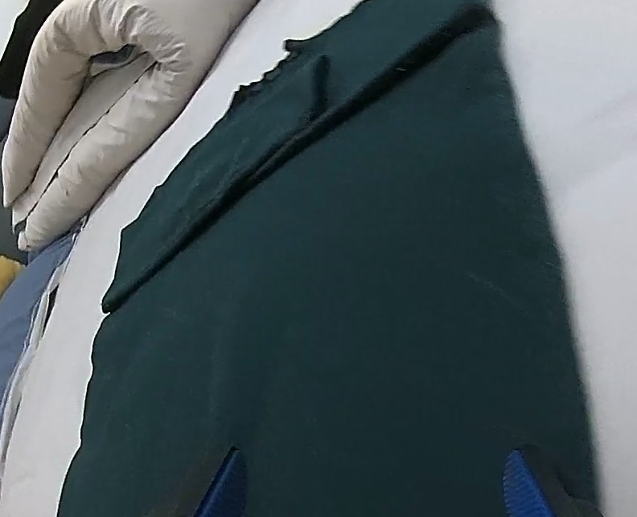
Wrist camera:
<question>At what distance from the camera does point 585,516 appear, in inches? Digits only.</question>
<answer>2.8</answer>
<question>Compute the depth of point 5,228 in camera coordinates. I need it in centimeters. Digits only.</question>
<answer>149.1</answer>
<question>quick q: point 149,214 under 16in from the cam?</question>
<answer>Nope.</answer>
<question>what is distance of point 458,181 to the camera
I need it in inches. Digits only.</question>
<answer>8.6</answer>
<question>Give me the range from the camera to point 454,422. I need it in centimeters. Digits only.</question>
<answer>15.6</answer>
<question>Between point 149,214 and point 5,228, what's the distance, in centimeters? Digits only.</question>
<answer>129.0</answer>
